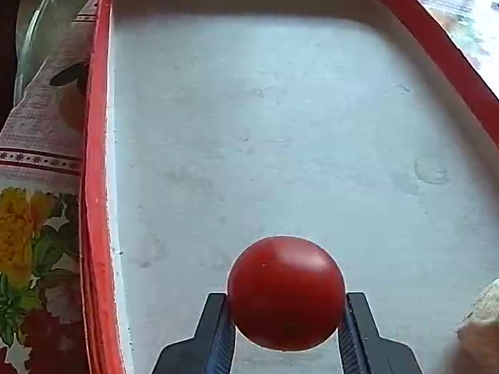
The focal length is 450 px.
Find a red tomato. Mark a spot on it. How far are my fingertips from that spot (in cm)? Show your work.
Where the fingertips would meet: at (283, 307), depth ~ 13.1 cm
Red tomato: at (284, 286), depth ~ 10.6 cm
Forward = object depth - fingertip depth = 10.6 - 13.1 = -2.5 cm
Right of the fingertips ~ 0.0 cm
Down from the fingertips ~ -1.2 cm
Total distance = sqrt(forward**2 + right**2 + down**2) = sqrt((-2.5)**2 + 0.0**2 + (-1.2)**2) = 2.8 cm
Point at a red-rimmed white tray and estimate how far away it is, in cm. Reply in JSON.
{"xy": [256, 100], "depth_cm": 22.8}
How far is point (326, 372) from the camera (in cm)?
14.7
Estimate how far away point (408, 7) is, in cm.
28.9
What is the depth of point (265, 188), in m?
0.194
